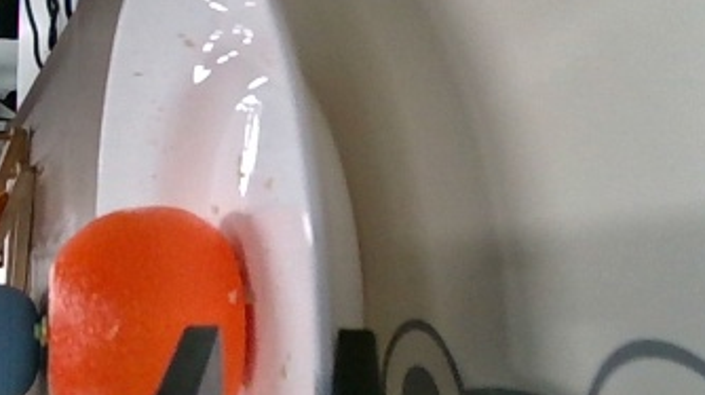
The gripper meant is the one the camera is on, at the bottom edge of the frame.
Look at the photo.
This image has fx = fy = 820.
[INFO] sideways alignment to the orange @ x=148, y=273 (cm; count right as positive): -3.9
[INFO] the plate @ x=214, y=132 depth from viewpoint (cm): 27.3
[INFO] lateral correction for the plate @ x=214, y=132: left
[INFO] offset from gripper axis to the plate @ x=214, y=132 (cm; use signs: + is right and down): [-2.8, -3.0]
